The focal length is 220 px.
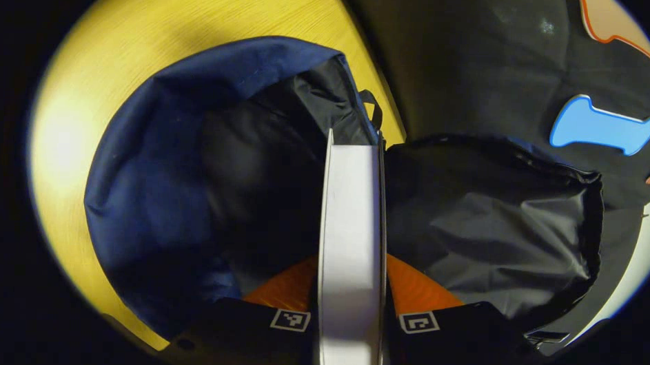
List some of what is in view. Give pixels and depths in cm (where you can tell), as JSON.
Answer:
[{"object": "yellow wooden table", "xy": [191, 2]}, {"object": "white book", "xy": [351, 255], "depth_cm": 11.8}, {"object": "blue bag", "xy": [149, 187]}]

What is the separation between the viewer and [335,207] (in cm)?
13.3

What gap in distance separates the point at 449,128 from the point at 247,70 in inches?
14.93

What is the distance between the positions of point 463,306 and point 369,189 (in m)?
0.095

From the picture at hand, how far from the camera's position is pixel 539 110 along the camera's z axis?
196 millimetres

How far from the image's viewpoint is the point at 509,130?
27.7 cm

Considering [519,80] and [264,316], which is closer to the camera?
[264,316]

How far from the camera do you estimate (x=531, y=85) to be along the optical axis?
0.171m

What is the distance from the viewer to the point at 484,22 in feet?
0.437

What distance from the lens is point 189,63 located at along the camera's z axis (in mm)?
83

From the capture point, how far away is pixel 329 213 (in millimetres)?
132

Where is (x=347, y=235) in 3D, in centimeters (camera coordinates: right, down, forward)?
(1.2, 3.5, 12.4)

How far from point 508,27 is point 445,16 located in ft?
0.264

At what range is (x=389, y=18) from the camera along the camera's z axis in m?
0.209

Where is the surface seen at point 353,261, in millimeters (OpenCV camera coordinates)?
(14, 51, 116)

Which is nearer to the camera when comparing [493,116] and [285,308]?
[285,308]

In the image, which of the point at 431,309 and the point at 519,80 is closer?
the point at 431,309

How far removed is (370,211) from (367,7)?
0.993ft
